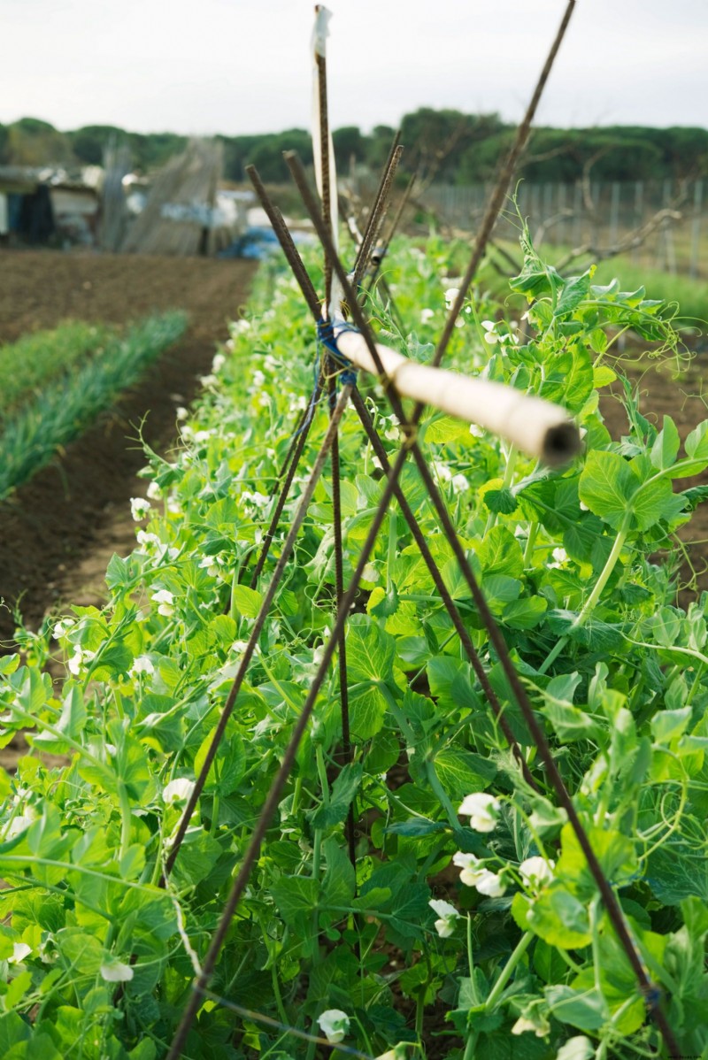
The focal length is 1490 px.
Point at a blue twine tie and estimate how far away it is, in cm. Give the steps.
Pixel: (332, 349)
Endpoints: (325, 320), (352, 385)
Size in the image = sqrt((352 - 325)^2 + (385 - 320)^2) = 70 px
Real size: about 7.4 cm
Depth = focal length * real size / size in the image = 1490 * 7.4 / 70 = 157.5 cm
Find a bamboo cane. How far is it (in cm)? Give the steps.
Pixel: (472, 400)
Endpoints: (336, 341), (580, 446)
Size in the image = sqrt((580 - 336)^2 + (446 - 341)^2) = 266 px
Real size: about 20.2 cm
Depth = focal length * real size / size in the image = 1490 * 20.2 / 266 = 113.2 cm
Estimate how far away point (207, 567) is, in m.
1.913
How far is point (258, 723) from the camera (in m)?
1.598
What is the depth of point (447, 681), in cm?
153.3
